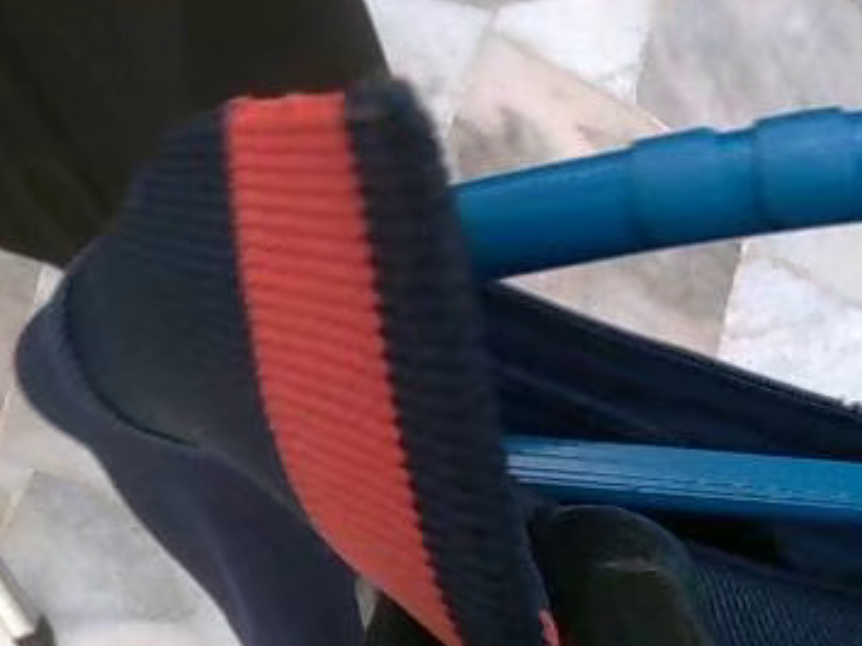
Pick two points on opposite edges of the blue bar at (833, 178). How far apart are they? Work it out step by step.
Actual size: about 1.1 cm
Endpoints: (824, 111), (839, 222)
Size in pixels = sqrt((839 - 824)^2 + (222 - 111)^2) = 112 px
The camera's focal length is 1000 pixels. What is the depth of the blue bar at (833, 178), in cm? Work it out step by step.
Distance from the camera = focal length * actual size / size in pixels = 1000 * 1.1 / 112 = 9.8 cm
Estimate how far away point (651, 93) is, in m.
1.046
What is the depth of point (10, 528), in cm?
86.8
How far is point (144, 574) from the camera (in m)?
0.851
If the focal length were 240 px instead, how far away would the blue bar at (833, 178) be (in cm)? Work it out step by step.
Distance from the camera = focal length * actual size / size in pixels = 240 * 1.1 / 112 = 2.4 cm
